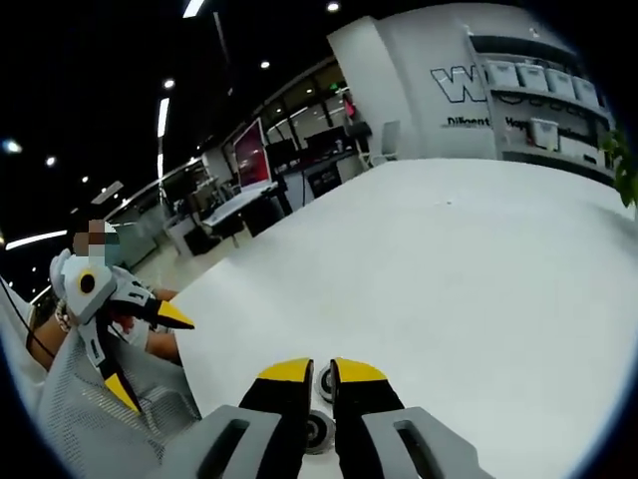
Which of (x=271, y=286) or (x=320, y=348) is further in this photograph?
(x=271, y=286)

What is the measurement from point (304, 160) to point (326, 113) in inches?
51.27

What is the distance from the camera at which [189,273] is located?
2.684 m

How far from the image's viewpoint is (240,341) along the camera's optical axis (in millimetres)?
266

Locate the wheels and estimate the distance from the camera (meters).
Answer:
[317,431], 0.124 meters

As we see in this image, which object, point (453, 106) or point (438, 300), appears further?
point (453, 106)

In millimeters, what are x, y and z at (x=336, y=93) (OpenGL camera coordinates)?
(243, 2639, -2685)

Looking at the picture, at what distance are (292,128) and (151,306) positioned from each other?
14.075 feet

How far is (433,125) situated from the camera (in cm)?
173.9

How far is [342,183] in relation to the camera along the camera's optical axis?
2.357 m

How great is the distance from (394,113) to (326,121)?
1.691 m

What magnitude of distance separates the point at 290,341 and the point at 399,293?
0.490 ft

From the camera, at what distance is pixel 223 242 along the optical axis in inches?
133.33

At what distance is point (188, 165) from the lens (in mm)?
4233

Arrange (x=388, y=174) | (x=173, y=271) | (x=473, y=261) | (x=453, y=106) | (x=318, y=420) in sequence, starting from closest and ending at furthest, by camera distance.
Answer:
1. (x=318, y=420)
2. (x=473, y=261)
3. (x=388, y=174)
4. (x=453, y=106)
5. (x=173, y=271)

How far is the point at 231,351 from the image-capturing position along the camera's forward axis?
0.254 m

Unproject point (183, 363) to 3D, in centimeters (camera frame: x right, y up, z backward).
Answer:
(-22.0, -17.3, -25.1)

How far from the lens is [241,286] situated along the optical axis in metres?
0.397
